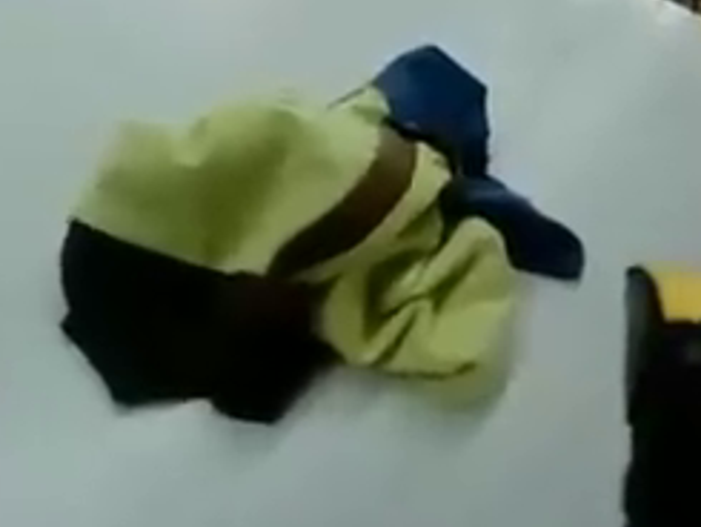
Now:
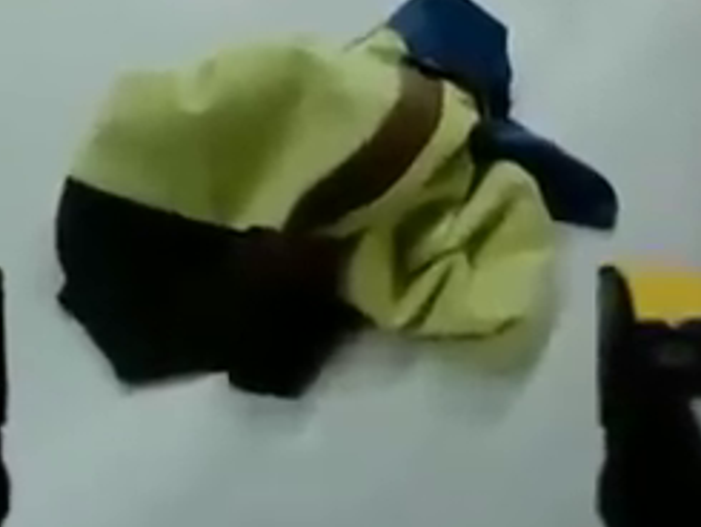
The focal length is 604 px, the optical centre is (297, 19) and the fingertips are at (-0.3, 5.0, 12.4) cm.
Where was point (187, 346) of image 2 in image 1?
[176, 375]
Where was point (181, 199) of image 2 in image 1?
[174, 243]
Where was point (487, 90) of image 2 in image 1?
[461, 150]
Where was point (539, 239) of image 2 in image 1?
[501, 290]
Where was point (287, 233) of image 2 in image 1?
[269, 277]
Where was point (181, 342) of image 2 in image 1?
[171, 371]
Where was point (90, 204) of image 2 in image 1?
[91, 245]
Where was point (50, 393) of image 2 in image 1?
[47, 411]
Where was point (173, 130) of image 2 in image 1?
[168, 180]
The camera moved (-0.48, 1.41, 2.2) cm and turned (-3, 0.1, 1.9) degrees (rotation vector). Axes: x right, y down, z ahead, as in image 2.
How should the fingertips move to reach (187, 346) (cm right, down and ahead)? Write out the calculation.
Match in image 1: (176, 375)
Lens distortion: too large to triangulate
Estimated depth ≈ 20.2 cm
Right of the camera ≈ -4.2 cm
Down from the camera ≈ 12.3 cm
Offset = (right, down, depth) - fingertips = (-4.2, 12.3, 20.2) - (-0.3, 5.0, 12.4) = (-3.9, 7.3, 7.8) cm
Would closing now pinch that exact spot? no
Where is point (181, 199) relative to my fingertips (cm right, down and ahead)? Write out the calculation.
Match in image 1: (174, 243)
Lens distortion: too large to triangulate
Estimated depth ≈ 22.7 cm
Right of the camera ≈ -4.5 cm
Down from the camera ≈ 7.0 cm
Offset = (right, down, depth) - fingertips = (-4.5, 7.0, 22.7) - (-0.3, 5.0, 12.4) = (-4.2, 2.0, 10.3) cm
Would closing now pinch that exact spot? no
